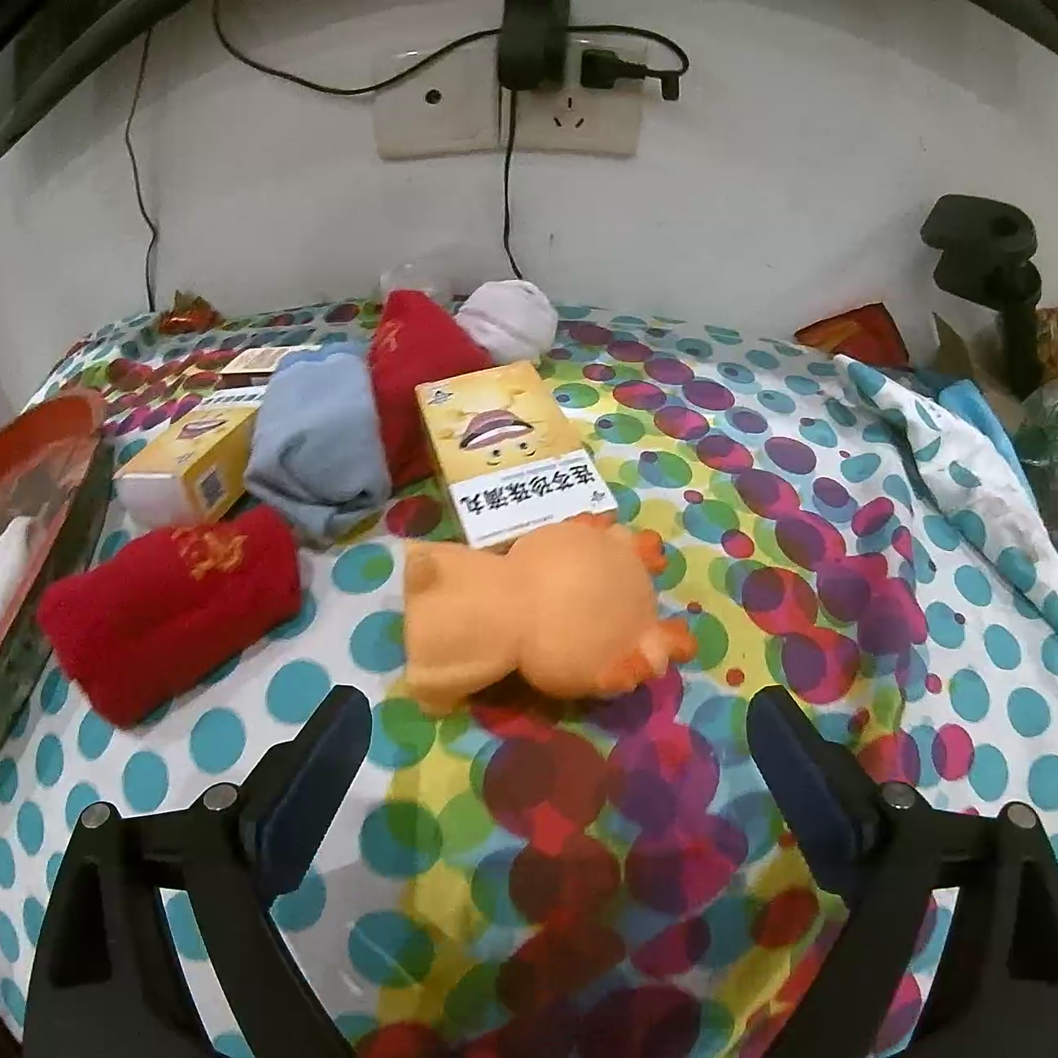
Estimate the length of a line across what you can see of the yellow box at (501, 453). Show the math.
Actual size ~ 5.2 cm
Edge pixels: (437, 473), (576, 430)
Apparent size = sqrt((576 - 437)**2 + (473 - 430)**2) = 145 px
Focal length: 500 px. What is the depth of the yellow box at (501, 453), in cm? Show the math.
Distance from the camera = focal length * actual size / apparent size = 500 * 5.2 / 145 = 17.9 cm
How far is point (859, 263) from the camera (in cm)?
25.4
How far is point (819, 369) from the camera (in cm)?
28.7
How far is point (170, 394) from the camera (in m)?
0.262
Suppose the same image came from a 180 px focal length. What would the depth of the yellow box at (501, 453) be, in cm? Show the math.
Distance from the camera = focal length * actual size / apparent size = 180 * 5.2 / 145 = 6.5 cm
